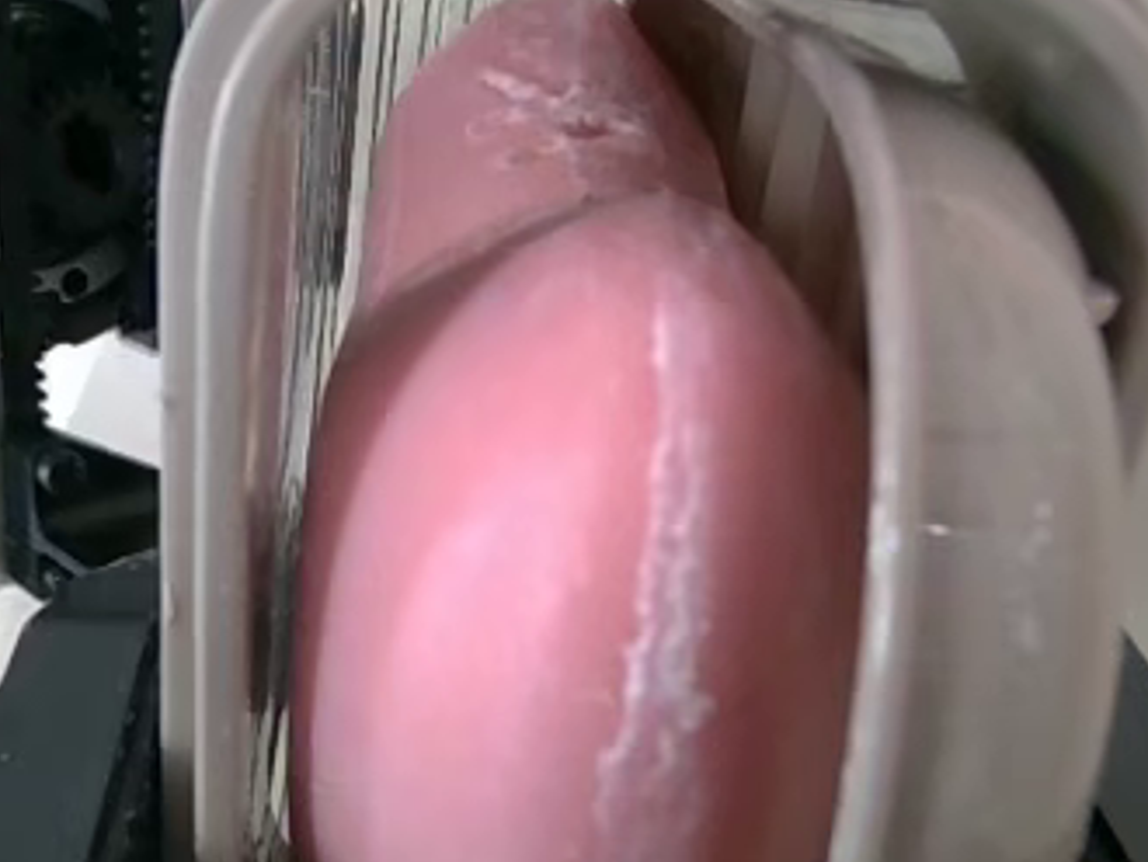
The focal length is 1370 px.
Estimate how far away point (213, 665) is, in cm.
6.5
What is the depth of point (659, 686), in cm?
5.4
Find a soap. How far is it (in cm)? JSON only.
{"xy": [575, 710], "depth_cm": 5.4}
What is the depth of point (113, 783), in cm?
6.1
